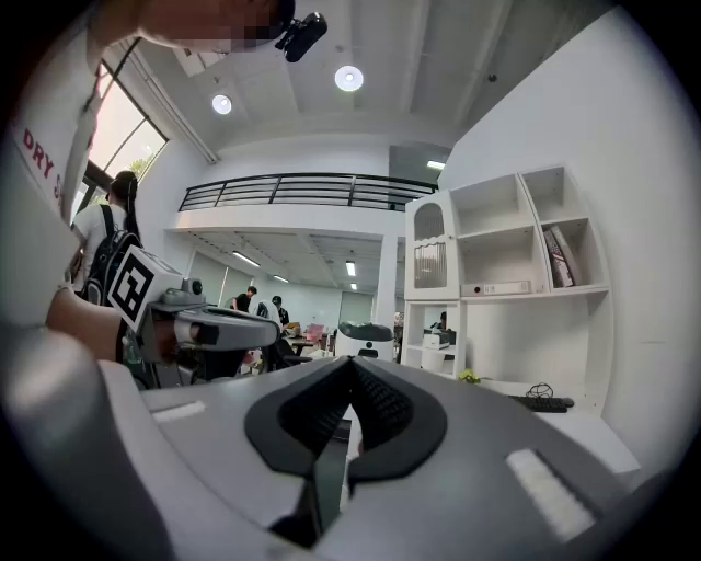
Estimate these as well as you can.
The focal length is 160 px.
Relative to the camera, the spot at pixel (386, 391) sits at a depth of 7 cm.
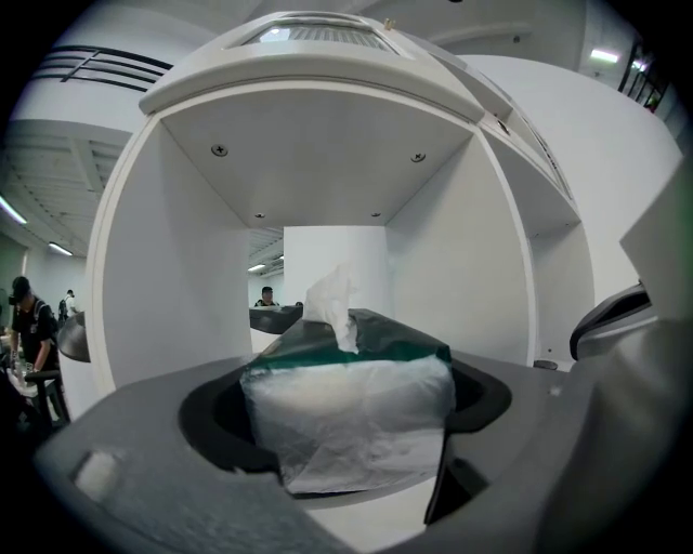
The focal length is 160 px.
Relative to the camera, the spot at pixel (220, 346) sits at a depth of 15 cm.
